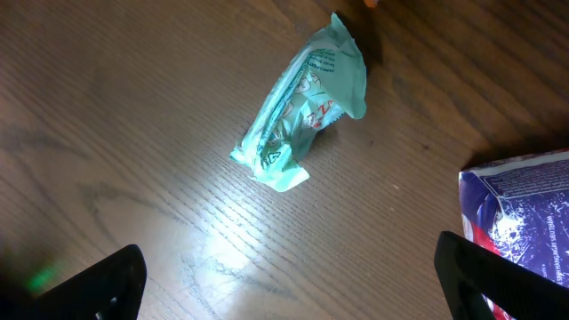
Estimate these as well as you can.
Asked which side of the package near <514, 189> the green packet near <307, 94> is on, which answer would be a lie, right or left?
right
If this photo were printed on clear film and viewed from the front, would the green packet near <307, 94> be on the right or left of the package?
left
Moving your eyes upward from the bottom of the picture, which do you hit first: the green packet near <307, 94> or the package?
the package
